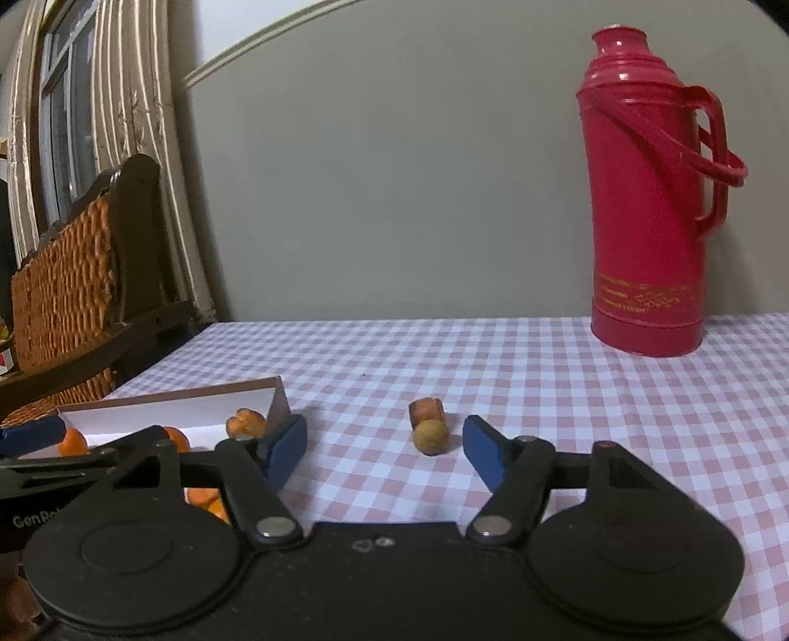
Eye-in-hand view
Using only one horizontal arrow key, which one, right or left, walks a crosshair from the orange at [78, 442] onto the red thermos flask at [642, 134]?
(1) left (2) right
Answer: 2
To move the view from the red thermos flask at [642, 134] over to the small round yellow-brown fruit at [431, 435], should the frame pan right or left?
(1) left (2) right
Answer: 1
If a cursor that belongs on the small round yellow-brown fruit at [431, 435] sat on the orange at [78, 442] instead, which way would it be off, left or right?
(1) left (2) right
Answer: 1
